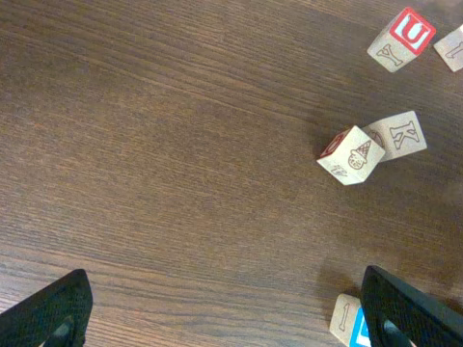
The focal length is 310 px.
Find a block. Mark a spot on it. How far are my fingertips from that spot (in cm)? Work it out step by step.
Where the fingertips would meet: at (225, 285), depth ≈ 9.5 cm
Block: at (406, 35), depth ≈ 24.0 cm
Ahead = object depth - fingertip depth = 24.0 - 9.5 = 14.5 cm
Right of the fingertips ≈ 13.9 cm
Down from the fingertips ≈ -14.1 cm
Straight-line distance = √(ahead² + right² + down²) = √(14.5² + 13.9² + (-14.1)²) = 24.5 cm
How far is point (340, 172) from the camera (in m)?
0.232
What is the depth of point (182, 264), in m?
0.229
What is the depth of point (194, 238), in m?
0.232
